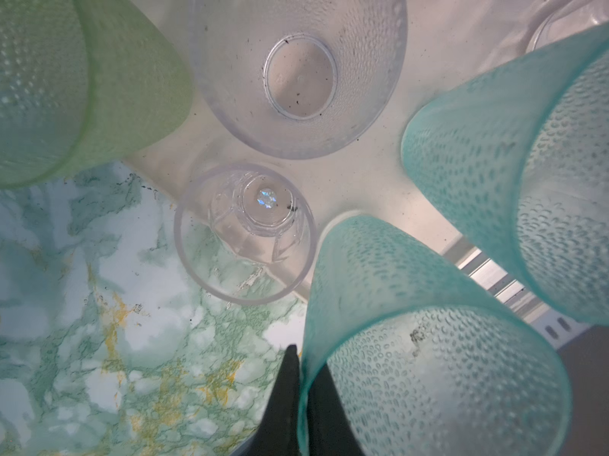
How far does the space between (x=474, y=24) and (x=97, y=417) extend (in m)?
0.432

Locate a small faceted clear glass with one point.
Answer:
(244, 233)

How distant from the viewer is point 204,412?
25.8 centimetres

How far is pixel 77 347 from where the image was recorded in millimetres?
232

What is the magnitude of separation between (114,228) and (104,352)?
117mm

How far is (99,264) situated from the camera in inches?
8.00

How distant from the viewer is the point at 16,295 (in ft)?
0.700

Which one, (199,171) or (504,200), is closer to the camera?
(504,200)

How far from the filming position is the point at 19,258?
0.202 m

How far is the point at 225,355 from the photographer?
234mm

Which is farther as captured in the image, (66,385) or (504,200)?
(66,385)

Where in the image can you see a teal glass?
(427, 355)

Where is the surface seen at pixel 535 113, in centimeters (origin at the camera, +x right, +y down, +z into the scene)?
(5.7, -2.6, 6.1)

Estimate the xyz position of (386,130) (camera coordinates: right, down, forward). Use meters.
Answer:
(0.054, -0.060, 0.165)

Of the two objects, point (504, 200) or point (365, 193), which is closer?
point (504, 200)

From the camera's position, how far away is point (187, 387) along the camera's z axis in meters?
0.247

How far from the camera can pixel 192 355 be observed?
0.234 metres

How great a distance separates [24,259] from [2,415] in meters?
0.175

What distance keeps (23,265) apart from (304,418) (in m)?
0.261
